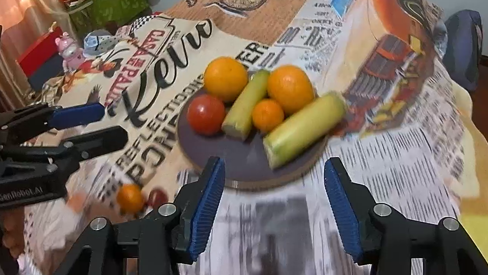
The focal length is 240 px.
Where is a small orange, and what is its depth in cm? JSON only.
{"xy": [268, 115], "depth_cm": 27.3}
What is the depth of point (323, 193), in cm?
24.5
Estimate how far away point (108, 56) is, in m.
0.418
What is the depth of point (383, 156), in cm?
26.3
